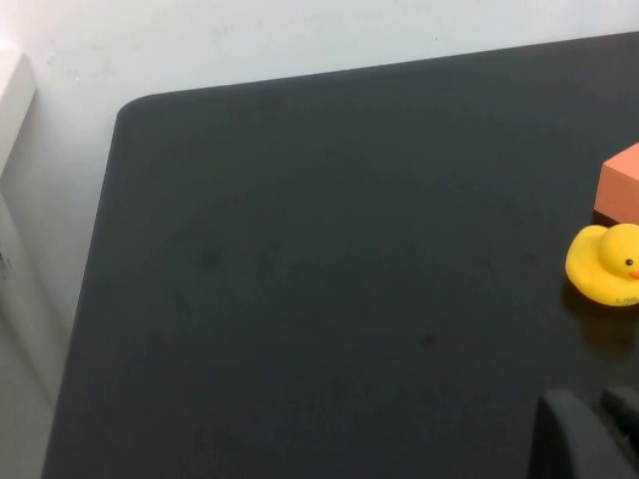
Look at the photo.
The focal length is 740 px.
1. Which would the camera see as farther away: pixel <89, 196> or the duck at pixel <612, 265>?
pixel <89, 196>
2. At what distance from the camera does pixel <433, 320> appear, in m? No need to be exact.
0.45
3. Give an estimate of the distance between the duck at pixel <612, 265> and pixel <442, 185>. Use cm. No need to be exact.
16
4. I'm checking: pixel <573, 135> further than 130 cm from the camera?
Nope
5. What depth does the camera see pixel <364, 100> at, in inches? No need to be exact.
27
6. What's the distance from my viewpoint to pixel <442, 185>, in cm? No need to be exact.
56
